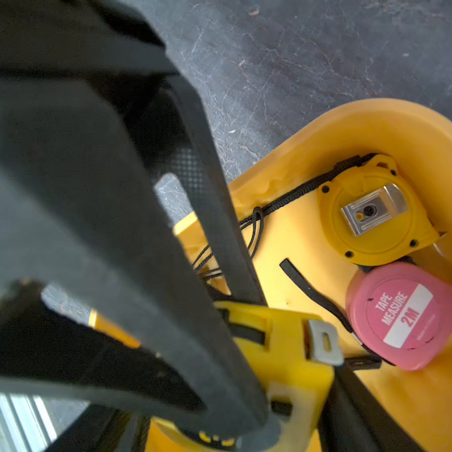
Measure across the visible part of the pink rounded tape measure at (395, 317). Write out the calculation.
Real size: about 5.7 cm
Edge pixels: (374, 351), (425, 271)
Size in pixels = sqrt((425 - 374)^2 + (351 - 271)^2) = 95 px
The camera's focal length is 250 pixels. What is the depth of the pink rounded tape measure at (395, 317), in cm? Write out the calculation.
Distance = focal length * real size / size in pixels = 250 * 5.7 / 95 = 15.0 cm
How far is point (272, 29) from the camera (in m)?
0.206
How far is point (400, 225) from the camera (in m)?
0.153
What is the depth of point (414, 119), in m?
0.123
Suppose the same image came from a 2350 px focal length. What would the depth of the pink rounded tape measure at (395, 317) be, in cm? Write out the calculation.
Distance = focal length * real size / size in pixels = 2350 * 5.7 / 95 = 141.0 cm
